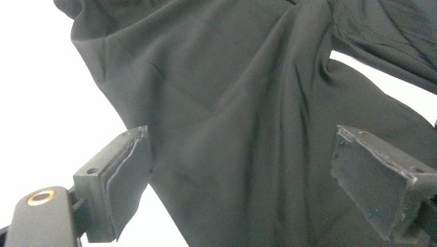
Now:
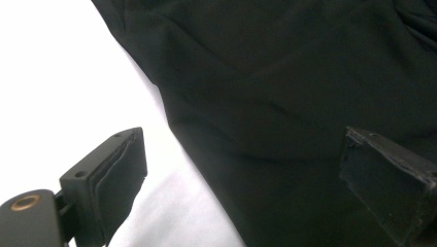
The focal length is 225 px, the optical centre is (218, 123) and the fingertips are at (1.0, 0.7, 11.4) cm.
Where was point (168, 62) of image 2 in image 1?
[148, 106]
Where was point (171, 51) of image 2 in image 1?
[151, 95]
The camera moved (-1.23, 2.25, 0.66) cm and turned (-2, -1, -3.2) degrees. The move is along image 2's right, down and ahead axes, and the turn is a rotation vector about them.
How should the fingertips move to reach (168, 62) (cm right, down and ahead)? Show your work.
Match in image 1: (148, 106)
Lens distortion: small
With the camera's turn undone = (148, 106) rotated by (2, 1, 3.2) degrees = (153, 94)
Parallax in y = 94 - 62 = 32 px
Pixels from centre = 94 - 123 = -29 px
Depth = (focal length · move down - pixels from centre · move ahead) / parallax = (225 · 2.25 - (-29) · 0.66) / 32 = (506.25 - (-19.14)) / 32 = 525.39 / 32 = 16.4 cm
Right of the camera = (x - centre x) · depth / focal length = (168 - 218) · 16.4 / 225 = -3.6 cm
Down from the camera = (y - centre y) · depth / focal length = (62 - 123) · 16.4 / 225 = -4.4 cm
From the fingertips = (right, down, depth) - fingertips = (-3.6, -4.4, 16.4) - (1.0, 0.7, 11.4) = (-4.6, -5.1, 5.0) cm
Between the fingers? no
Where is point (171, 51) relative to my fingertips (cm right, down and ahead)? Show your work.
Match in image 1: (151, 95)
Lens distortion: small
With the camera's turn undone = (151, 95) rotated by (2, 1, 3.2) degrees = (157, 84)
Parallax in y = 84 - 51 = 33 px
Pixels from centre = 84 - 123 = -39 px
Depth = (focal length · move down - pixels from centre · move ahead) / parallax = (225 · 2.25 - (-39) · 0.66) / 33 = (506.25 - (-25.74)) / 33 = 531.99 / 33 = 16.1 cm
Right of the camera = (x - centre x) · depth / focal length = (171 - 218) · 16.1 / 225 = -3.4 cm
Down from the camera = (y - centre y) · depth / focal length = (51 - 123) · 16.1 / 225 = -5.2 cm
From the fingertips = (right, down, depth) - fingertips = (-3.4, -5.2, 16.1) - (1.0, 0.7, 11.4) = (-4.4, -5.9, 4.7) cm
Between the fingers? no
